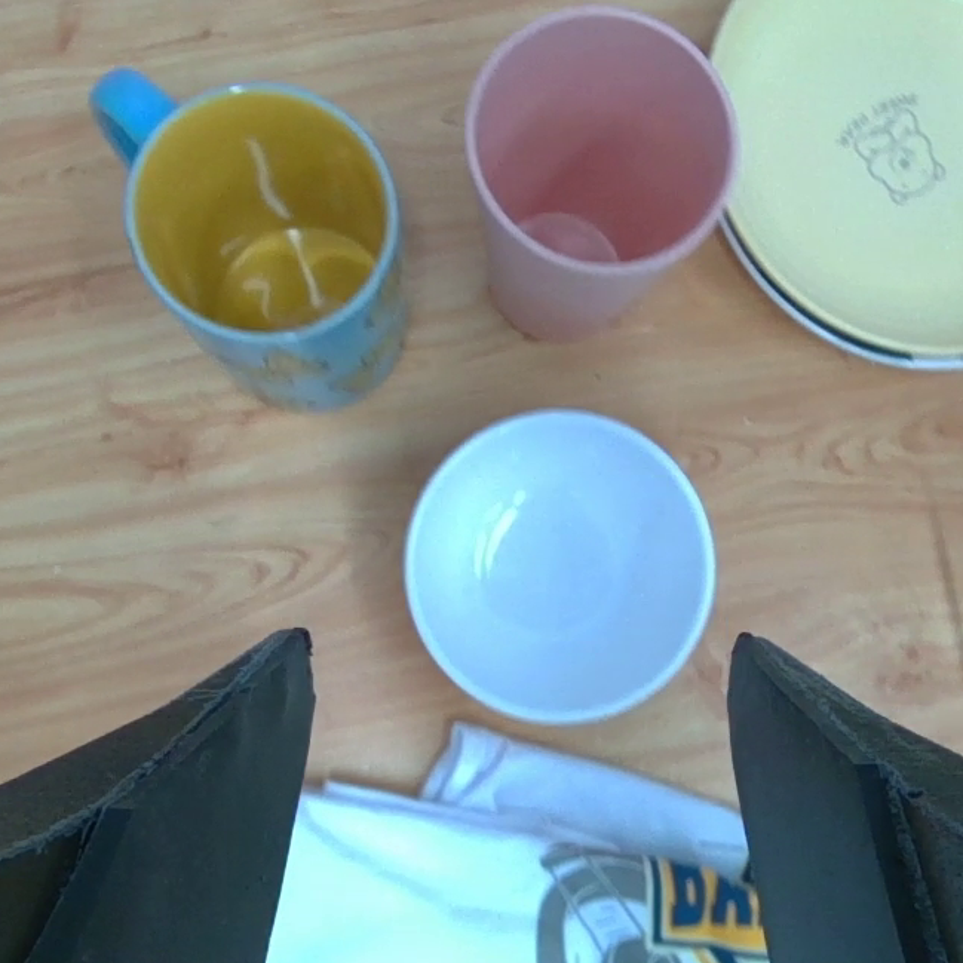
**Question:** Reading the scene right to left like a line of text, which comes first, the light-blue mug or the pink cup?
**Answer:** the pink cup

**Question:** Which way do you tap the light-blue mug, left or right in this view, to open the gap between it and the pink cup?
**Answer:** left

